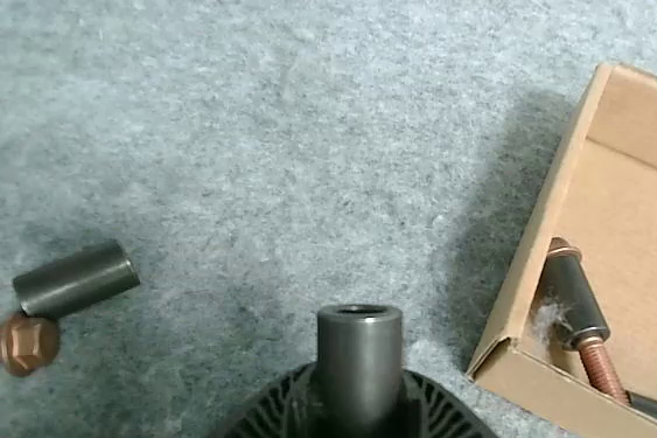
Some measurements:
Along the camera's viewing axis, the cardboard box is 25.1 cm out.
Along the camera's viewing axis, the bolt at (x=29, y=339) is 15.7 cm out.
Along the camera's viewing axis, the dark metal sleeve at (x=71, y=283) is 16.7 cm out.
